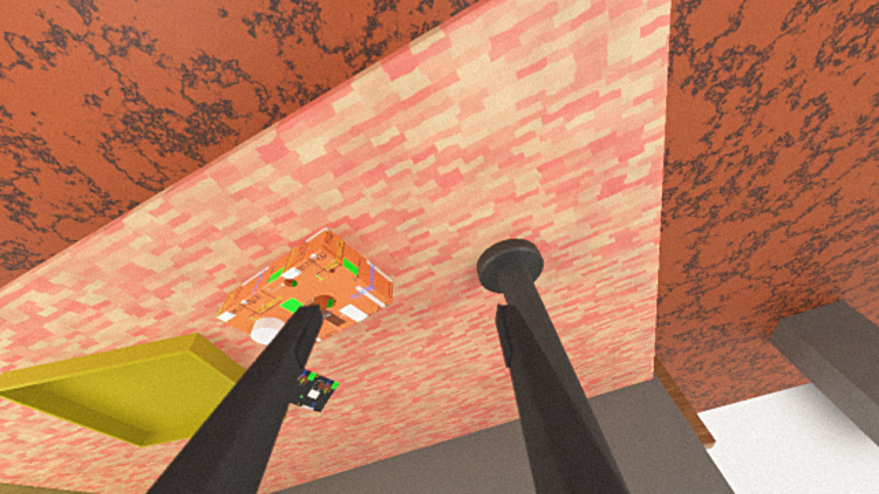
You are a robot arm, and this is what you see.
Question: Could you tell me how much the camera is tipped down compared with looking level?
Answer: 48 deg

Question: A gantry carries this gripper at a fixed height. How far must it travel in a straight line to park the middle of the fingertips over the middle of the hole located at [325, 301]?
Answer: 21.2 centimeters

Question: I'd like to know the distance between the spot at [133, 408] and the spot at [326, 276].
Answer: 53.5 centimeters

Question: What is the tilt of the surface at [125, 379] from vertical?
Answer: 90 deg

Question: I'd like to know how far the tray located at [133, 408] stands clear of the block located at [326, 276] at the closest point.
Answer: 10.1 centimeters

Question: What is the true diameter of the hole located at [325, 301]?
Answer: 2.6 centimeters

